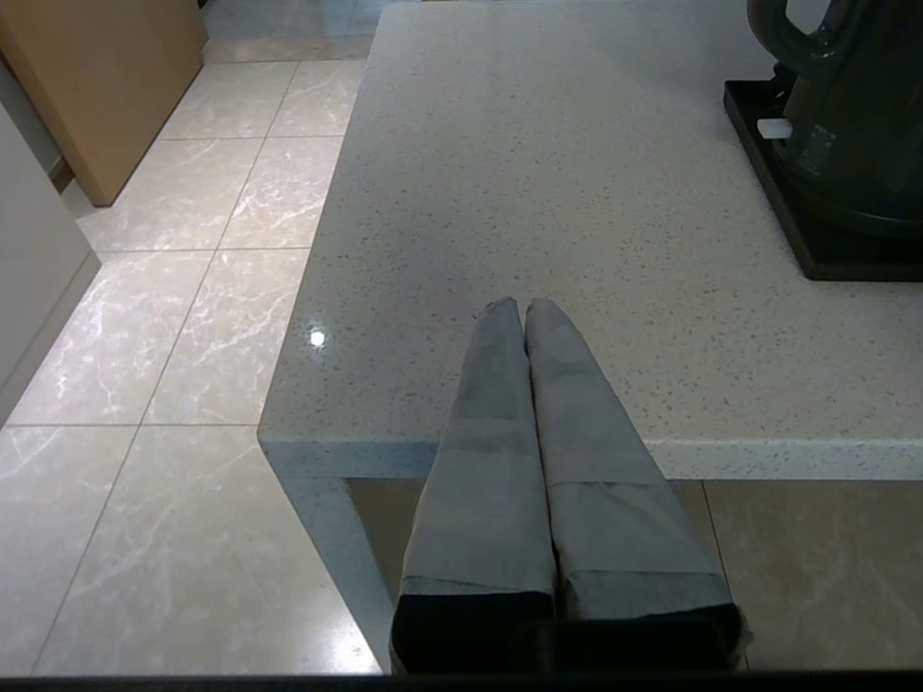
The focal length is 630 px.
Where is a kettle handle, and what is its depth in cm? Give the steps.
Pixel: (807, 51)
Endpoints: (759, 39), (843, 39)
Size in the image = 843 - 759 = 84 px
Real size: about 4.9 cm
Depth = focal length * real size / size in the image = 630 * 4.9 / 84 = 36.8 cm
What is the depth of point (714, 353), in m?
0.370
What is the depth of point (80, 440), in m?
1.350
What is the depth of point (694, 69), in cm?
59.3
